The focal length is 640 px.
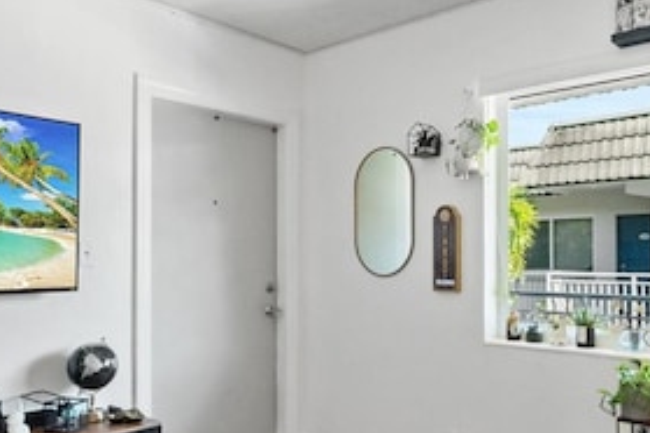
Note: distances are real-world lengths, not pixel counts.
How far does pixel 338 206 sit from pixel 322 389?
115 centimetres

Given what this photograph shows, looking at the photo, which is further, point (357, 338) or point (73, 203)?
point (357, 338)

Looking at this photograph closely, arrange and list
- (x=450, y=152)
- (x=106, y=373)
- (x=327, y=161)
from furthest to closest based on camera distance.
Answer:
(x=327, y=161), (x=450, y=152), (x=106, y=373)

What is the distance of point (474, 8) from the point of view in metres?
3.37

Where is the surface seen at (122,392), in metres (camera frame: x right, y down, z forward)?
(-0.99, 0.87, 3.14)

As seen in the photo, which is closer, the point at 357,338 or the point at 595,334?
the point at 595,334

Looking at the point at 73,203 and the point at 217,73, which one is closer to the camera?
the point at 73,203

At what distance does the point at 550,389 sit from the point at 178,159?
227 cm

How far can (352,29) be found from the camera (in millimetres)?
3796

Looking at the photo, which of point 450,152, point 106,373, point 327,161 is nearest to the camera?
point 106,373

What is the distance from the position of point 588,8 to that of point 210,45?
6.49 feet

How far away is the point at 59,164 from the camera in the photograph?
2898mm

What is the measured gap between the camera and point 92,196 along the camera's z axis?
309 centimetres

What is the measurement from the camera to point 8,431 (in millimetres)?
2463

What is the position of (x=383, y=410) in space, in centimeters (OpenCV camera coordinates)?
(34, 113, 363)

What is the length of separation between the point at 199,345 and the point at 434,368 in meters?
1.33

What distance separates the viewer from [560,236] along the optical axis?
3.20 m

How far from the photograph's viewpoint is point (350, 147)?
392cm

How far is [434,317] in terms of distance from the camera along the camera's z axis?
3.44 meters

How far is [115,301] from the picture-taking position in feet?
10.3

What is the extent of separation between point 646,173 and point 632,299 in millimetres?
582

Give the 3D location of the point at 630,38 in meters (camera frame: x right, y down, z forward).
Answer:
(1.32, -0.76, 2.77)

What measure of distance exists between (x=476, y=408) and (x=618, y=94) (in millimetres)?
1689
